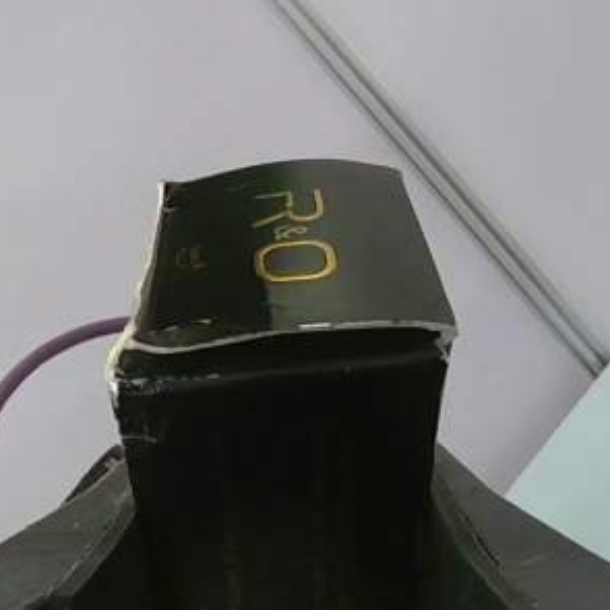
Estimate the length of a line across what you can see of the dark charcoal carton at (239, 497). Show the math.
Physical span: about 3.7 cm
Edges: (132, 483), (423, 521)
Span in the image = sqrt((423 - 132)^2 + (521 - 483)^2) = 293 px
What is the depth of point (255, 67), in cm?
100.4
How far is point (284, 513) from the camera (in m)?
0.10
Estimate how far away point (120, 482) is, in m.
0.11
